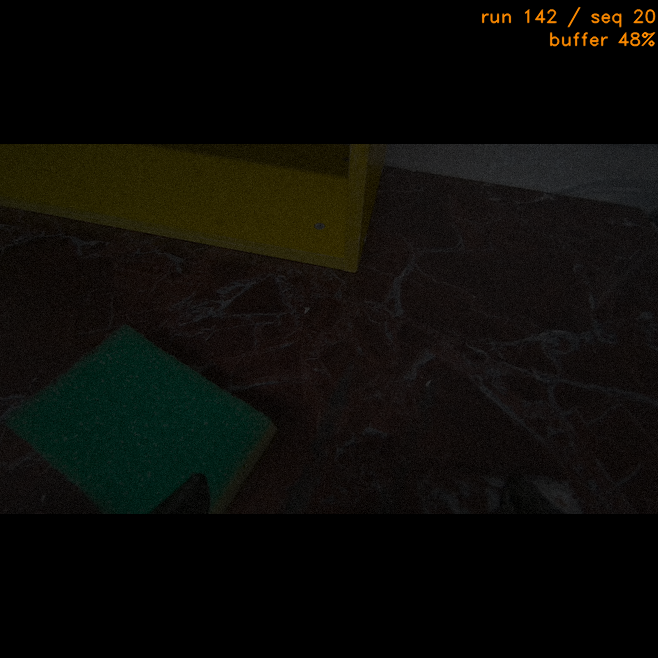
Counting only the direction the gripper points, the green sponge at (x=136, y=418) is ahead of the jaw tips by 5.0 cm.
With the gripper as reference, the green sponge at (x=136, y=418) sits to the left.
